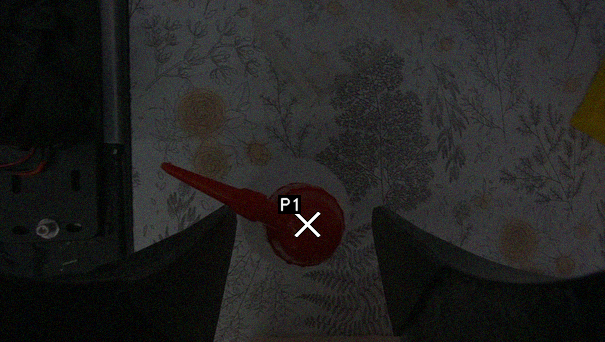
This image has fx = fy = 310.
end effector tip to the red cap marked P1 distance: 3.4 centimeters
